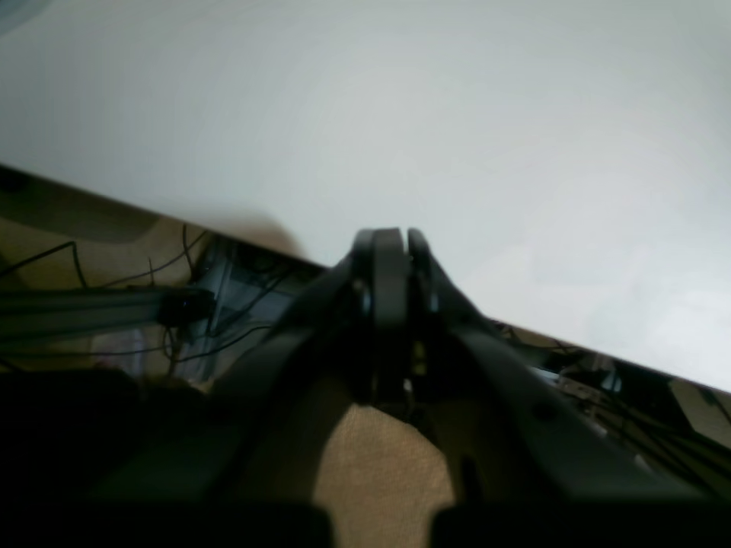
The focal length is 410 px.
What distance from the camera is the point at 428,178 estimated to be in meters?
0.161

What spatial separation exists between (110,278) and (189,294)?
0.281m

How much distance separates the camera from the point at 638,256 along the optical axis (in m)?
0.148

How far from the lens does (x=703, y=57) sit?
0.147m

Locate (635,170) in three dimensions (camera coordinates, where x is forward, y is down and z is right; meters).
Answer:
(0.149, -0.039, 0.101)

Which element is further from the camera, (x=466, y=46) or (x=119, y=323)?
(x=119, y=323)

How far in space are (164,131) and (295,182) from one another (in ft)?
0.196

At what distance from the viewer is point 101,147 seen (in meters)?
0.177

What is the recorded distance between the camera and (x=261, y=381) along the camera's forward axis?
70 millimetres

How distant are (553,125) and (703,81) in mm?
56

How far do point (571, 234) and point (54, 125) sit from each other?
215 mm

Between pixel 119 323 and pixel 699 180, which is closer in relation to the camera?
pixel 699 180

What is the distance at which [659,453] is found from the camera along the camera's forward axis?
0.498m

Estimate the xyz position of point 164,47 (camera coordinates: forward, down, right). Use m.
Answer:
(0.178, -0.095, -0.084)

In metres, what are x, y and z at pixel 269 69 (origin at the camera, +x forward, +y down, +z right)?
(0.172, -0.083, -0.039)

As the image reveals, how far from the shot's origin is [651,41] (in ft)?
0.492

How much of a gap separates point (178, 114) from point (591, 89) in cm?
16.4

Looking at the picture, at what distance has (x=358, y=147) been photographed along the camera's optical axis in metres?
0.165

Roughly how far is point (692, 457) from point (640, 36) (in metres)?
0.507

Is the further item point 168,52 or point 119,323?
point 119,323

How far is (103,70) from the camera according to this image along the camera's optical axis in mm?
179
